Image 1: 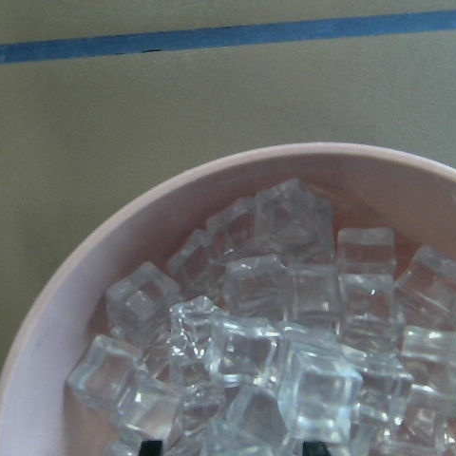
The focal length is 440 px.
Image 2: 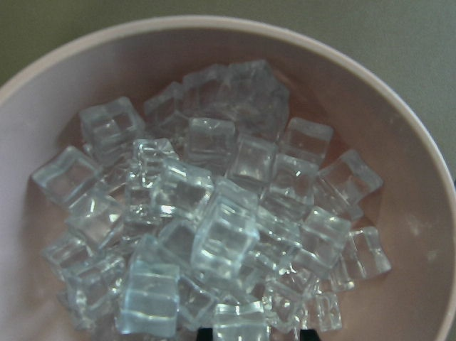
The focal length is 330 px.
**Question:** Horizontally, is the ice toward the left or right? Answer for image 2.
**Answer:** Left

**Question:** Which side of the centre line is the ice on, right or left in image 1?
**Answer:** Left

